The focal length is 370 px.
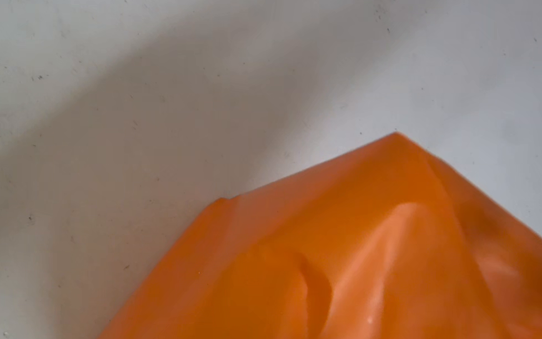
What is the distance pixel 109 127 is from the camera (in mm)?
196

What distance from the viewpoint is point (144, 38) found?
0.704 ft

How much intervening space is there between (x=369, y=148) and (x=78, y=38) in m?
0.17

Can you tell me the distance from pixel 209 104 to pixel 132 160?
0.188 ft

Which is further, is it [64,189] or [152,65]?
[152,65]

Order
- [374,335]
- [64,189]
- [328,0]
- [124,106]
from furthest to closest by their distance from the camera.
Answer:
[328,0]
[124,106]
[64,189]
[374,335]

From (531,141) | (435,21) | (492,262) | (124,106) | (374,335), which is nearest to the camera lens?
(374,335)

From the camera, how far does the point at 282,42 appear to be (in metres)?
0.26

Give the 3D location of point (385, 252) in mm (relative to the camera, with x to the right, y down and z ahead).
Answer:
(28, 20, 99)

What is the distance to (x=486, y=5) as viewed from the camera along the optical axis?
36.4cm

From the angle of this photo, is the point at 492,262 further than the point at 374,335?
Yes

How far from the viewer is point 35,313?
163 millimetres

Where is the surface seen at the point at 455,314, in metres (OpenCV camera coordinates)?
(0.046, 0.035, 0.101)

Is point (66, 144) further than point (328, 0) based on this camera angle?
No

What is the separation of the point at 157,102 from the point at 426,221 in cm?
15.9

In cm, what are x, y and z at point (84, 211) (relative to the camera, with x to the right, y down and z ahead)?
(-9.9, 2.1, 18.3)

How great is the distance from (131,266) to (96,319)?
3.1 centimetres

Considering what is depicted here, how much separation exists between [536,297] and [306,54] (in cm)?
19.2

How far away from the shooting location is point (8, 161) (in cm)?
17.0

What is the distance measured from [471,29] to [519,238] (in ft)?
0.91

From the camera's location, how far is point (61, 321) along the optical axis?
0.551 feet

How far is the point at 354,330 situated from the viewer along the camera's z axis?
0.09 metres

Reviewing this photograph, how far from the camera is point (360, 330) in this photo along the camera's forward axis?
0.09 m
